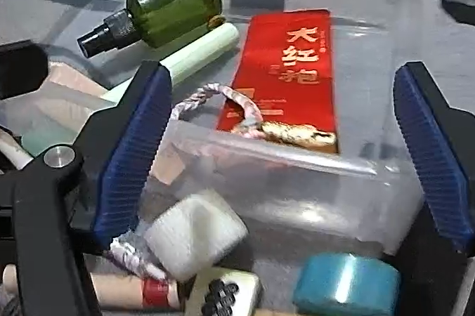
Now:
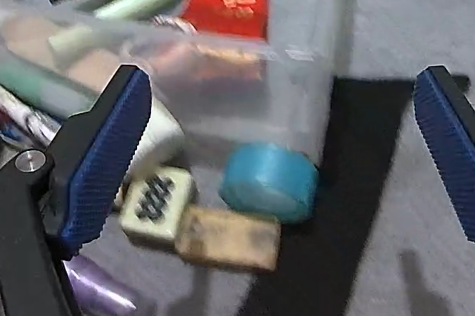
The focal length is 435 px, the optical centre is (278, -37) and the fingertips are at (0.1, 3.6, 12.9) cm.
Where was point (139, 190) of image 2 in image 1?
[201, 295]
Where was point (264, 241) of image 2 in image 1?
out of view
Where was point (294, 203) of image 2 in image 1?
[374, 310]
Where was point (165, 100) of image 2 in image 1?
[225, 191]
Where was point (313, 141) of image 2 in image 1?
[391, 235]
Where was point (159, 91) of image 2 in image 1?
[219, 180]
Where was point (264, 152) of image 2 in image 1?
[342, 262]
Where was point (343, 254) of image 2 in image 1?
out of view
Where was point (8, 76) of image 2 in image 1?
[39, 144]
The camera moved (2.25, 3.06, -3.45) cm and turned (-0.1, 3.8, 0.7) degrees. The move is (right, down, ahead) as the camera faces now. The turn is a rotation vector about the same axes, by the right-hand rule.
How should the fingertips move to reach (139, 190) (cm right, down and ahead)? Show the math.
In image 1: (201, 295)
Lens distortion: too large to triangulate
Estimated depth ≈ 16.3 cm
Right of the camera ≈ -6.0 cm
Down from the camera ≈ 9.9 cm
Offset = (right, down, depth) − fingertips = (-6.0, 9.9, 16.3) − (0.1, 3.6, 12.9) = (-6.1, 6.3, 3.4) cm
Between the fingers? no
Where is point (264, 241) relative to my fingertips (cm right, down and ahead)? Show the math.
In image 1: out of view, so can't triangulate
Estimated depth ≈ 14.7 cm
Right of the camera ≈ -0.6 cm
Down from the camera ≈ 11.1 cm
Offset = (right, down, depth) − fingertips = (-0.6, 11.1, 14.7) − (0.1, 3.6, 12.9) = (-0.7, 7.5, 1.8) cm
Between the fingers? no
